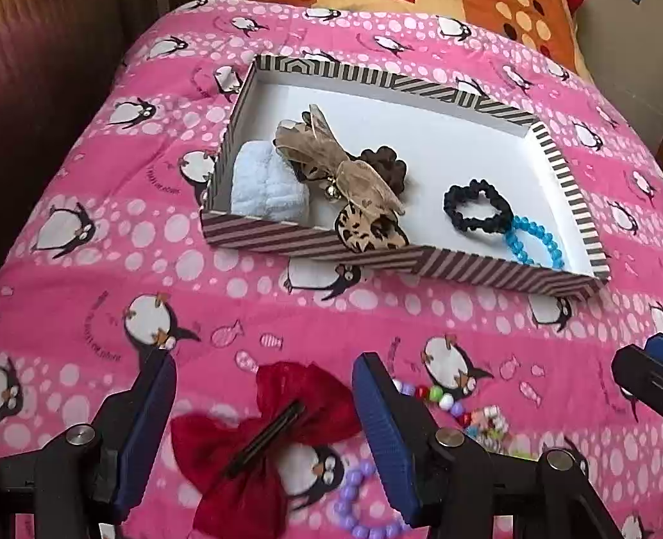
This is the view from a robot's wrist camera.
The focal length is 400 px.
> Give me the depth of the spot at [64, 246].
234 millimeters
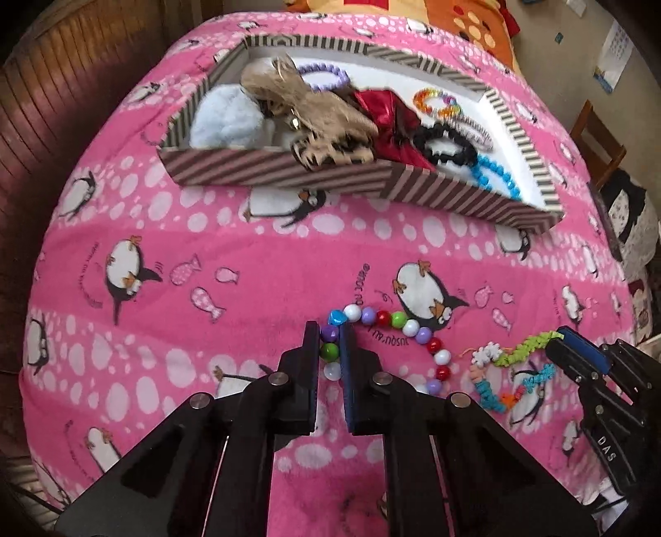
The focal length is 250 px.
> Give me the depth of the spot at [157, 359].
112 millimeters
